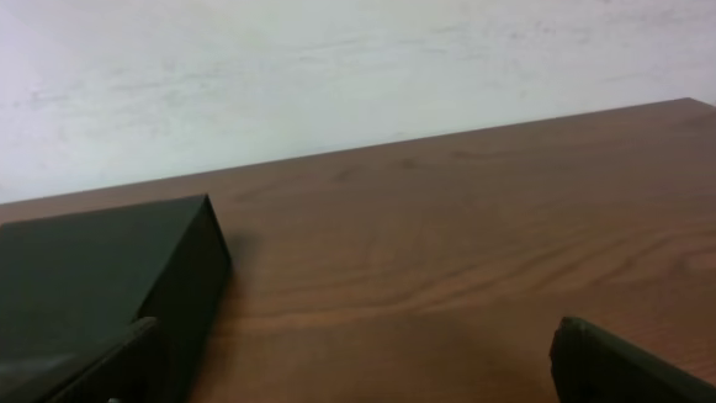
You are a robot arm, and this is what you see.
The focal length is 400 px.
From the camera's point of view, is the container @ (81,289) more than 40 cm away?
Nope
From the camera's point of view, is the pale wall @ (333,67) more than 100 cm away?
Nope
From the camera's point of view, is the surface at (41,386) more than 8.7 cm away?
Nope
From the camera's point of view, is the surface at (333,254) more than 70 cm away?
Nope
